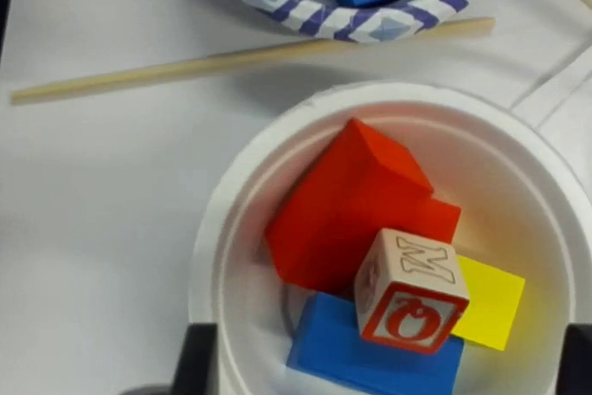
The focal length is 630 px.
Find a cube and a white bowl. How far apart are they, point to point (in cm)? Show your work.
Cube: pixel (411, 289), depth ≈ 21.4 cm
White bowl: pixel (209, 265), depth ≈ 21.4 cm
Difference across the image ≈ 6.9 cm
Depth difference = 21.4 − 21.4 = 0.0 cm
Straight-line distance = √(difference across the image² + depth difference²) = √(6.9² + 0.0²) = 6.9 cm
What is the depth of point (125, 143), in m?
0.28
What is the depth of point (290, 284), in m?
0.27
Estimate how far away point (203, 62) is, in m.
0.28
